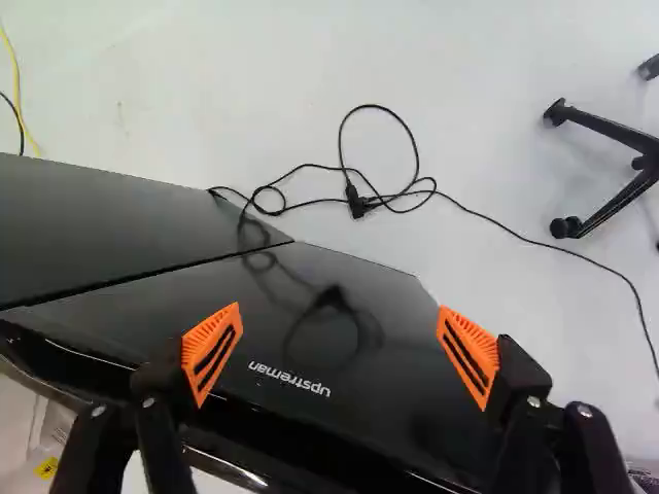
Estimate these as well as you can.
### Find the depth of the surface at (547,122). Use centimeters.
80.0 cm, roughly.

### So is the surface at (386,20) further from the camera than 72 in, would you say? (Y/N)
N.

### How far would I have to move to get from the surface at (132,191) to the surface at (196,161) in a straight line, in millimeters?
approx 508 mm

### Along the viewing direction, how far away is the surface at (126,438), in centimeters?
Estimated at 10.4 cm.

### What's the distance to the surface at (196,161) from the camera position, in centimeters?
Depth: 97.1 cm.

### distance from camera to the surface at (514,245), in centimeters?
It's roughly 86.3 cm from the lens.

